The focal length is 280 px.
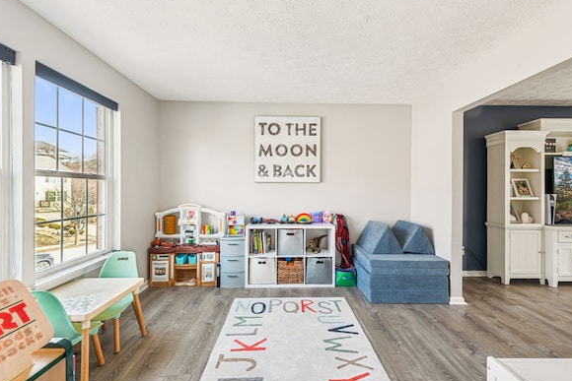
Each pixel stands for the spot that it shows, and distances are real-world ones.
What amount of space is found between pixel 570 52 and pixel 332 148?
2.76m

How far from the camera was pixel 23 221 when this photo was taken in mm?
1985

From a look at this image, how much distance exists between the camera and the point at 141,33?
2.34m

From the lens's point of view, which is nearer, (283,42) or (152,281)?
(283,42)

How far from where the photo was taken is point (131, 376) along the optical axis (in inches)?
80.8

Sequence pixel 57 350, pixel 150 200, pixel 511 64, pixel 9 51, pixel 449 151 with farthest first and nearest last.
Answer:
pixel 150 200 → pixel 449 151 → pixel 511 64 → pixel 9 51 → pixel 57 350

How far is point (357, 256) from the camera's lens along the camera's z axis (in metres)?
3.95

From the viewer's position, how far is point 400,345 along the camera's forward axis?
97.2 inches

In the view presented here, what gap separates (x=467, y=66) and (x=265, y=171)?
2768 mm

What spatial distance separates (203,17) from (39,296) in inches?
83.9

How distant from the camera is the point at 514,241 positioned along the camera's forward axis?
3.98 m

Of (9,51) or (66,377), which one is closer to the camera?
(66,377)

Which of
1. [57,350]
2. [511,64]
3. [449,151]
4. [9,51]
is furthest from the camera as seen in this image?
[449,151]

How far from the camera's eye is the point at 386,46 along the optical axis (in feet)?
8.27

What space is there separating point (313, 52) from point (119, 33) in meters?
1.66

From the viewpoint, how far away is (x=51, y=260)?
239cm

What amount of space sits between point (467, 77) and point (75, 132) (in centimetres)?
401

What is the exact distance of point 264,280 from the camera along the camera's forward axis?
3912 millimetres

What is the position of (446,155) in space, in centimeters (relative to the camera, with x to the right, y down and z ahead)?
(194, -43, 344)

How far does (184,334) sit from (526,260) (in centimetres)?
453

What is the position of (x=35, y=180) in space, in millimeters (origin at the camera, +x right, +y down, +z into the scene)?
(-1967, -79, 2231)

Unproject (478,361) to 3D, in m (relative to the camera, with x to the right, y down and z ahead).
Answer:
(1.51, 1.34, 2.24)

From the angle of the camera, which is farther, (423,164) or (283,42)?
(423,164)
